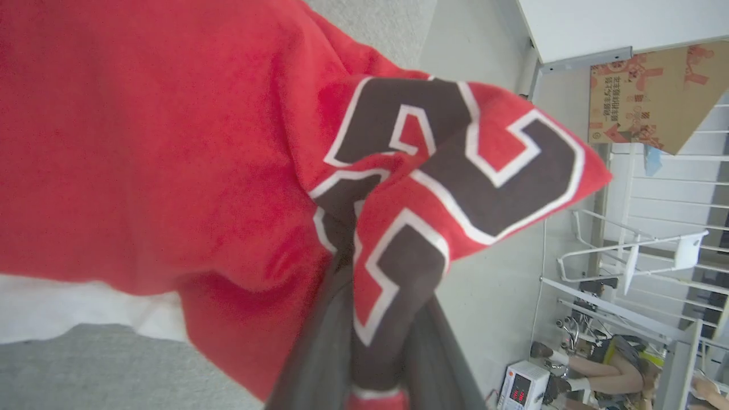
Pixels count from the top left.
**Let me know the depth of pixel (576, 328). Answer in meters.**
Close to 2.51 meters.

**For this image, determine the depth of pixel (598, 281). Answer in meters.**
2.33 meters.

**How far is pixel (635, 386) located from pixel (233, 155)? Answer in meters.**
It's about 2.97 meters.

